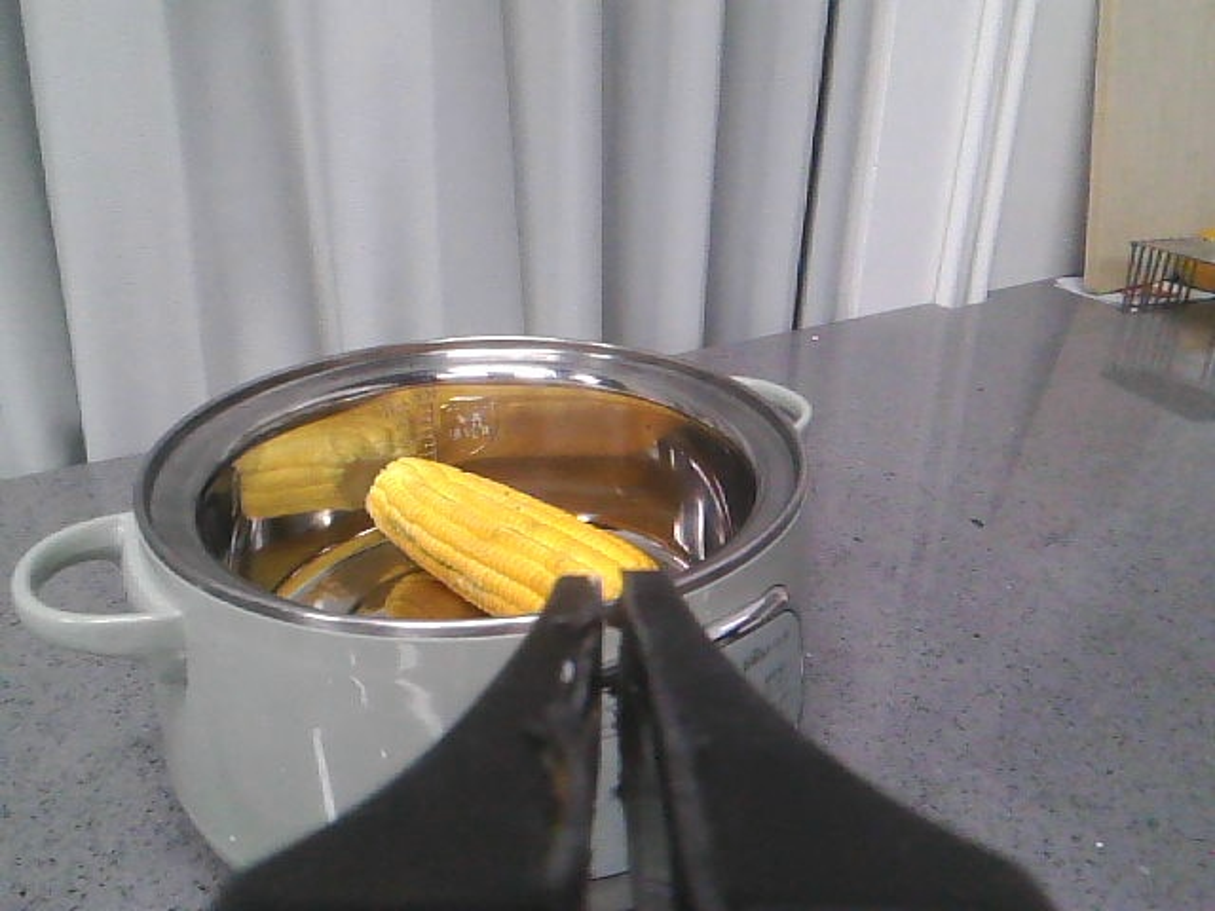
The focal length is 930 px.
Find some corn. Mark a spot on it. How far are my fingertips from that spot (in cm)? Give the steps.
Where the fingertips would meet: pixel (605, 683), depth: about 11.6 cm
Corn: pixel (486, 539), depth: about 37.6 cm
Forward = object depth - fingertip depth = 37.6 - 11.6 = 26.0 cm
Right of the fingertips: about -4.9 cm
Down from the fingertips: about 1.6 cm
Distance = sqrt(forward^2 + right^2 + down^2) = sqrt(26.0^2 + (-4.9)^2 + 1.6^2) = 26.5 cm
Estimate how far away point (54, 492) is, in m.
0.591
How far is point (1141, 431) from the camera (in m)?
0.712
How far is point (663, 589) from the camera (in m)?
0.107
